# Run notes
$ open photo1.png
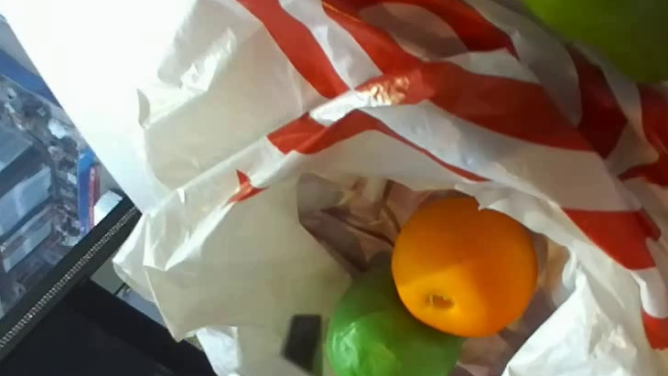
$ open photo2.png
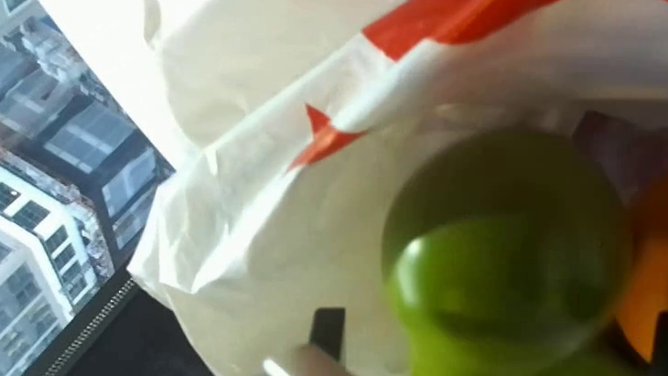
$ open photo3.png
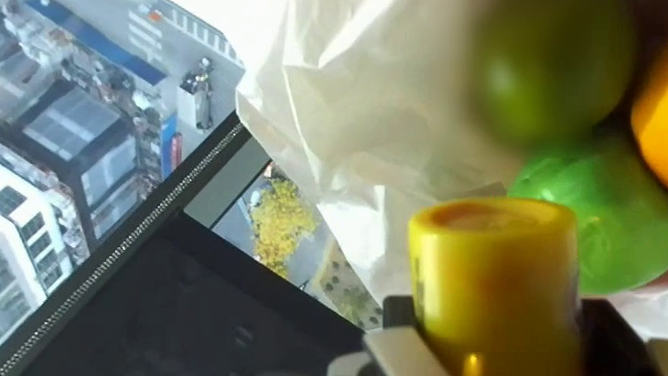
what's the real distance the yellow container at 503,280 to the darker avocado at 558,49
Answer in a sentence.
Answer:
The real-world distance between the yellow container at 503,280 and the darker avocado at 558,49 is approximately 14.5 cm.
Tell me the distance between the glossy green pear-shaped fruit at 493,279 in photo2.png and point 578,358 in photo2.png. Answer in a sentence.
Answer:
A string stretched from the glossy green pear-shaped fruit at 493,279 in photo2.png to point 578,358 in photo2.png would measure 6.7 cm.
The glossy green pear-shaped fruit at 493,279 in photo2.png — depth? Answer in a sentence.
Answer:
The camera sees the glossy green pear-shaped fruit at 493,279 in photo2.png at a depth of 14.8 cm.
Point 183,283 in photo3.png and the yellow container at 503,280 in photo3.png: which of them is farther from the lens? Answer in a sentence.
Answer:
Of point 183,283 in photo3.png and the yellow container at 503,280 in photo3.png, the more remote from the camera is point 183,283 in photo3.png.
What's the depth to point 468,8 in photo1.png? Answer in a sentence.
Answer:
Relative to the camera, point 468,8 in photo1.png sits at a depth of 26.8 cm.
